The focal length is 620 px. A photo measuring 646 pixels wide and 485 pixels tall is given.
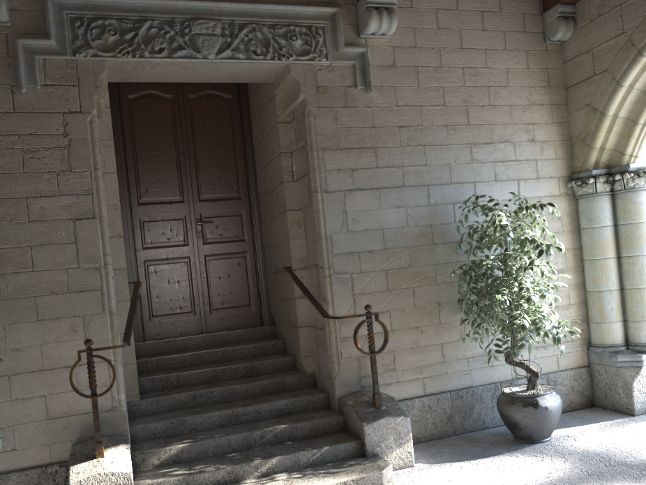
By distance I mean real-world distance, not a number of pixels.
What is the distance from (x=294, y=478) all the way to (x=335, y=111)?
7.45ft

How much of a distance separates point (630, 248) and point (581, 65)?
1.36m

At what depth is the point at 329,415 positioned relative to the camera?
12.5 feet

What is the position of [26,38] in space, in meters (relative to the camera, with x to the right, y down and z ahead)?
(-1.62, -1.11, 3.44)

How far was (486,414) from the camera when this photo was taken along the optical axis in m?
4.24

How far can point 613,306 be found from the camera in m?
4.41

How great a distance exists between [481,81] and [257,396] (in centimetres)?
269

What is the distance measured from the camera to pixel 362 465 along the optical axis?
338cm

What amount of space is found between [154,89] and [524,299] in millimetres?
3165

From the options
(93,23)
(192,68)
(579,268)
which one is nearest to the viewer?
(93,23)

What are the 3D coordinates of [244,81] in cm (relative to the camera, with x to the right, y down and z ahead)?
(-53, -109, 424)

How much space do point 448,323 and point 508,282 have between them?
579 mm

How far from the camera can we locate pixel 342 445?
3.51 meters

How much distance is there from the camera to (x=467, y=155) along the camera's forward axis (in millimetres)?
4348

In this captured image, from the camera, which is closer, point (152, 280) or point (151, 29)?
point (151, 29)

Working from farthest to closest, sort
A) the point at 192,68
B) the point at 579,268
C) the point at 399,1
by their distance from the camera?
1. the point at 579,268
2. the point at 399,1
3. the point at 192,68

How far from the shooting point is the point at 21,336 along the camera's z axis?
3.36 metres

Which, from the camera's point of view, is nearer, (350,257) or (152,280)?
(350,257)

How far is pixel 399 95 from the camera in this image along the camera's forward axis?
13.8 feet

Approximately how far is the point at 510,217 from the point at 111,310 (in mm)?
2494

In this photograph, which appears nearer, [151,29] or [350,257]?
[151,29]

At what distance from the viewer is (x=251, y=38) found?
3.89 m

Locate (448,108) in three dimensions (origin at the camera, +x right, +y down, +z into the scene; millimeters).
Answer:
(873, -926, 4329)
